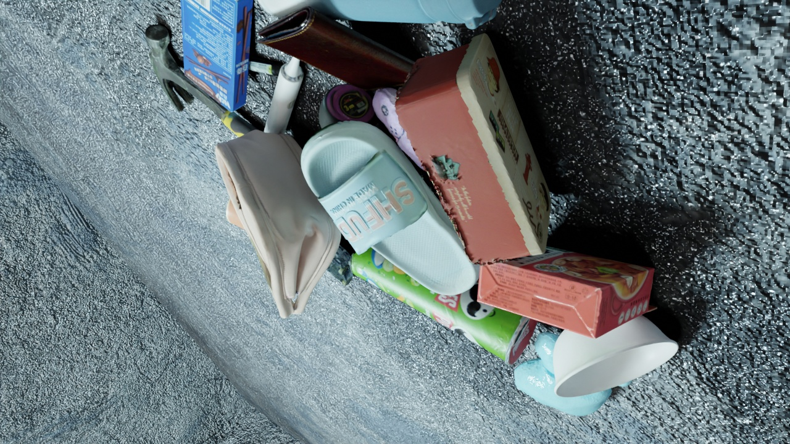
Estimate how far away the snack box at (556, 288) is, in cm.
50.2
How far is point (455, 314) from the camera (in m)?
0.655
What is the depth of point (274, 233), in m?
0.661
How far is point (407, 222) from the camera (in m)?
0.541
